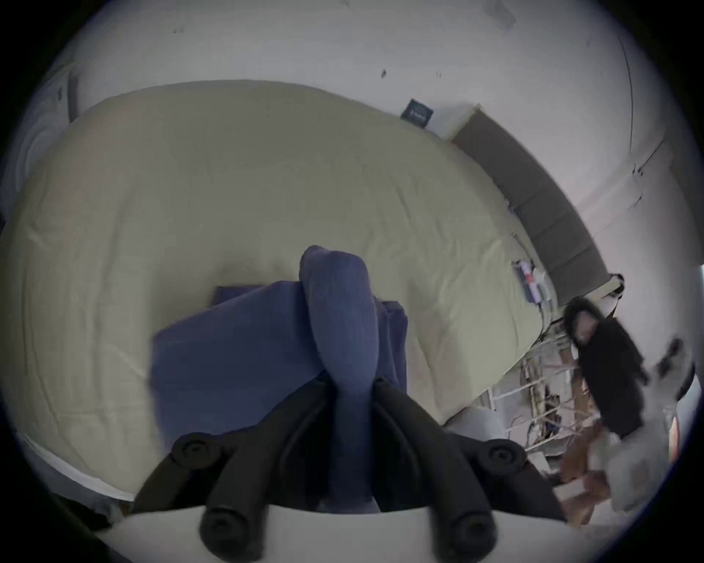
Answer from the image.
Of the spot at pixel (423,133) and the spot at pixel (323,153), the one farther from the camera is the spot at pixel (423,133).
Relative to the camera, the spot at pixel (333,125) sits at a depth of 0.396 m.
The depth of the spot at pixel (370,220) is 0.278 m.
